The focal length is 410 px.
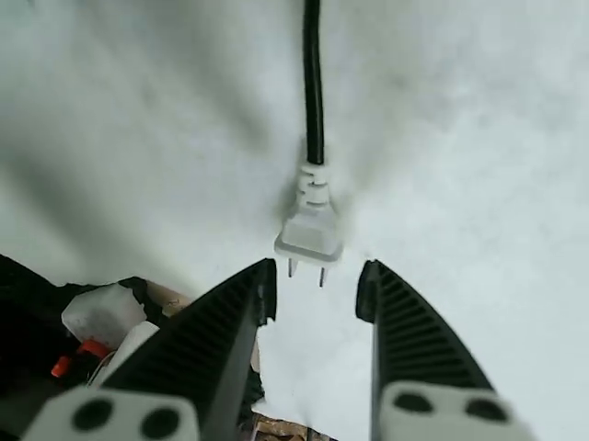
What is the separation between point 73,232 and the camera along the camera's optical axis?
0.192 meters

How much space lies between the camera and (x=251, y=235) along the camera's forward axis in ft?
0.516

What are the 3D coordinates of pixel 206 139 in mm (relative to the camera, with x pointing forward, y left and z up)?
(132, 31, 26)

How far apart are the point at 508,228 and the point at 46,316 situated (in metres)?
0.263

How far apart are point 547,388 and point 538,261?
72mm

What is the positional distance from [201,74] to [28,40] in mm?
58

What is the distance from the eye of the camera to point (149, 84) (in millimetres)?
124

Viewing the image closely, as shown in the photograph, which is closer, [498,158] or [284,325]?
[498,158]

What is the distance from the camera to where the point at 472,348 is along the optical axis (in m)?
0.162

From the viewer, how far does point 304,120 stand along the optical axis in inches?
4.59

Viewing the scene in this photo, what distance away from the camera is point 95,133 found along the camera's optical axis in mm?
145

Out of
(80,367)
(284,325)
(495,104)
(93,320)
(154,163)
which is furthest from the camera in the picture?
(80,367)

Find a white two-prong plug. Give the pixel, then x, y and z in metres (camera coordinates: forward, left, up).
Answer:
(311, 231), at (0.132, -0.002, -0.003)

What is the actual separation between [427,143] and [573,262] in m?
0.057

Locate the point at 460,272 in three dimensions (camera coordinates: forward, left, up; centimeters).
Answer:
(13.8, -5.1, -1.7)

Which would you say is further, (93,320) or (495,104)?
(93,320)

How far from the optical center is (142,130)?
5.43 inches

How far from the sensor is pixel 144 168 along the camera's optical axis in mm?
149
